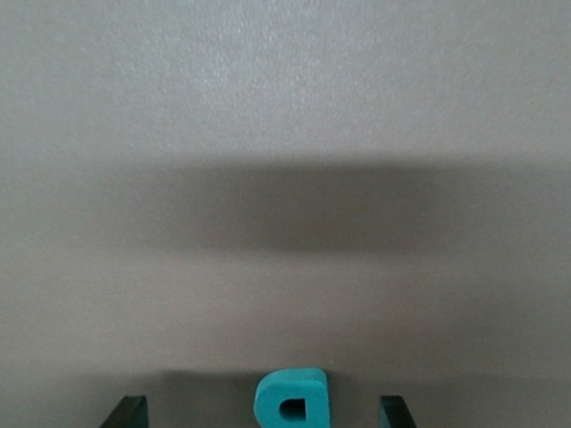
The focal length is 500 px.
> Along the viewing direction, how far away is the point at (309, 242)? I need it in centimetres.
16.6 cm
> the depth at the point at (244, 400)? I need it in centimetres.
17.7 cm
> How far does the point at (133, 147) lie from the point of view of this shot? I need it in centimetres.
16.3 cm
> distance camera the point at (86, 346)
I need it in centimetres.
17.6 cm
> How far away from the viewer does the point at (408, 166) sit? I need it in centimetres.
15.9 cm
